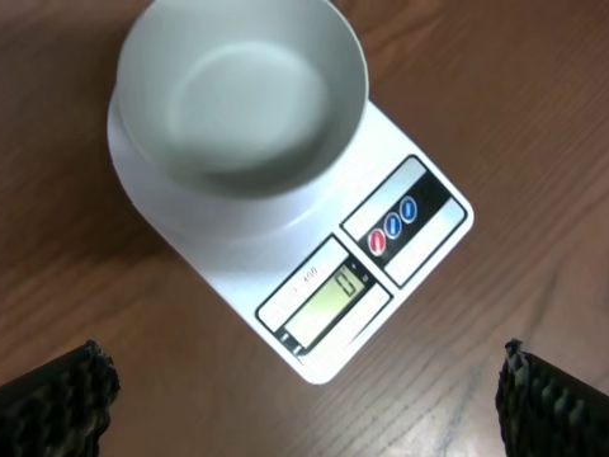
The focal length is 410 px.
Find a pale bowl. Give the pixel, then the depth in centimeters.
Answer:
(237, 95), 24.2 centimeters

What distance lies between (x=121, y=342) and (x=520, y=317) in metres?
0.26

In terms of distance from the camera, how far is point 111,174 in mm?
271

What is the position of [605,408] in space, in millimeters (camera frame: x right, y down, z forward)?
(51, 30, 68)

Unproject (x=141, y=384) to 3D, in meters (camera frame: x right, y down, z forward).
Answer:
(-0.100, 0.095, 0.251)

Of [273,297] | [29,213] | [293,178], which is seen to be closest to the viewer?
[293,178]

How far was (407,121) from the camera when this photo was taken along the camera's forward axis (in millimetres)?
287

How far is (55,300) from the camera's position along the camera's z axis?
0.841 feet

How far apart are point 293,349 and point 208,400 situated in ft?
0.21

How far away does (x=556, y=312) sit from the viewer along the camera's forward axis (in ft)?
0.89

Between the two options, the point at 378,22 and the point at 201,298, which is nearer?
the point at 201,298

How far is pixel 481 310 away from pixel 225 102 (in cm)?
20.8

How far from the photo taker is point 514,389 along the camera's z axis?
0.305ft

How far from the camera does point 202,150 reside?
9.20 inches

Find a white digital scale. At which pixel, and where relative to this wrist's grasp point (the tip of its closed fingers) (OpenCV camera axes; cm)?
(244, 260), offset (-3.6, -1.5, 14.8)

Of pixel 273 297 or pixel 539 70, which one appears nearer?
pixel 273 297

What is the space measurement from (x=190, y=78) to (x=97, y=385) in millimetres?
189

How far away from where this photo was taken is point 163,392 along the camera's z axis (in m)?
0.25

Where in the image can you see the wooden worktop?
(28, 254)

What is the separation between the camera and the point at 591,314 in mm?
272
